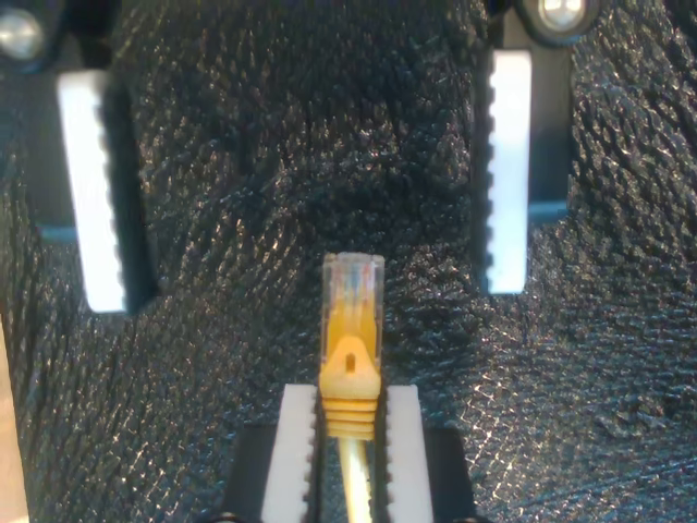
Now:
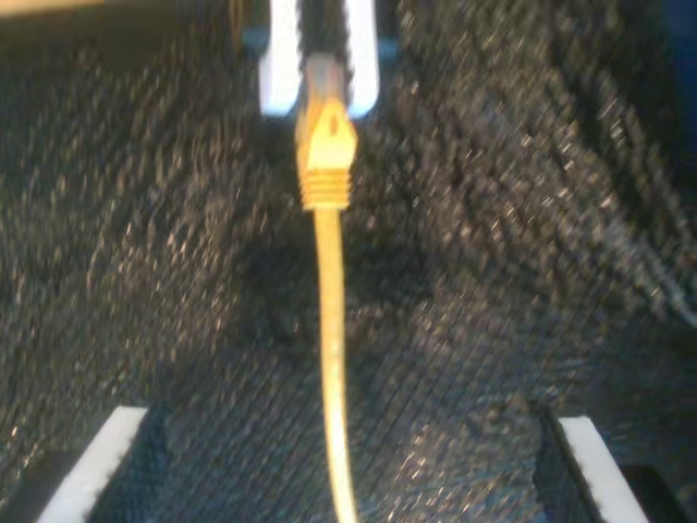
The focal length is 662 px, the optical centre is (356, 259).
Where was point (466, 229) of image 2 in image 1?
[584, 210]
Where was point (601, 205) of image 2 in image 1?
out of view
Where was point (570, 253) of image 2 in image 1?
out of view
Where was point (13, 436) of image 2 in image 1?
[114, 445]
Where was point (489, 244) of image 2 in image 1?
[612, 226]
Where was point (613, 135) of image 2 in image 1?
out of view
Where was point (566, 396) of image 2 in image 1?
out of view
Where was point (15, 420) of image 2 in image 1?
[115, 428]
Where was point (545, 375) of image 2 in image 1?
[680, 372]
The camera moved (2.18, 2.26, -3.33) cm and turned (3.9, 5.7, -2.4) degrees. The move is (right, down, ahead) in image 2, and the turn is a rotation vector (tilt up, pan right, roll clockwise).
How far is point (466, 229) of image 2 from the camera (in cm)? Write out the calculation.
Same point in image 1: (584, 210)
Lens distortion: small
With the camera's turn undone = (584, 210) rotated by (-3.9, -5.7, 2.4) degrees = (513, 264)
Shift in x = 513 - 466 = 47 px
Pixels from centre = 513 - 356 = 157 px
Depth = (focal length * move right - pixels from centre * move ahead) / shift = (662 * 2.18 - 157 * (-3.33)) / 47 = (1443.16 - (-522.81)) / 47 = 1965.97 / 47 = 41.8 cm
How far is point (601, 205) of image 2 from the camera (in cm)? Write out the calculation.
Same point in image 1: out of view, so can't triangulate
Depth by eye ~ 42.7 cm
